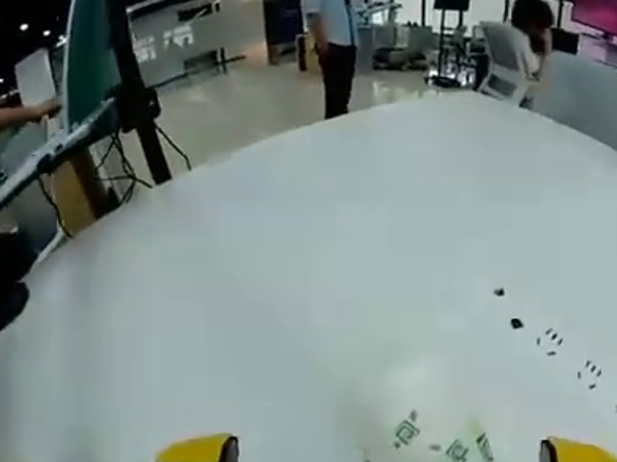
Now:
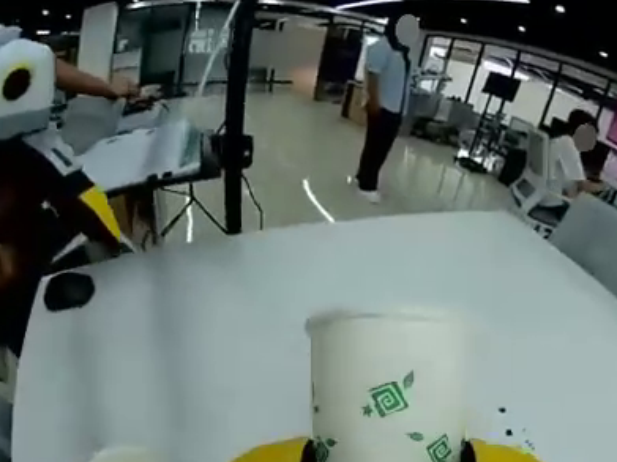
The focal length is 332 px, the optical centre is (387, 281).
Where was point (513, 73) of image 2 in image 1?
out of view
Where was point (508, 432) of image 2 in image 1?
[522, 326]
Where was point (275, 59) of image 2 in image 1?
[221, 39]
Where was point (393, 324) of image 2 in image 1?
moved
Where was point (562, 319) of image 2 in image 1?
[566, 179]
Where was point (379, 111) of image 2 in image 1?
[328, 47]
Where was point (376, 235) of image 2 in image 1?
[317, 140]
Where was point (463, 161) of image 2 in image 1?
[433, 80]
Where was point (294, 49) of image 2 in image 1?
[237, 25]
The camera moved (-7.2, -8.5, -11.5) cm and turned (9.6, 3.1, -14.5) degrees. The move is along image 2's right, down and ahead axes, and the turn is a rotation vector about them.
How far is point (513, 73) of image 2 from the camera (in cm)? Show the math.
Same point in image 1: out of view, so can't triangulate
Depth by eye: about 433.8 cm
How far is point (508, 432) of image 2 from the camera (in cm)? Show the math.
Same point in image 1: (522, 326)
Lens distortion: too large to triangulate
Depth by eye: about 36.2 cm
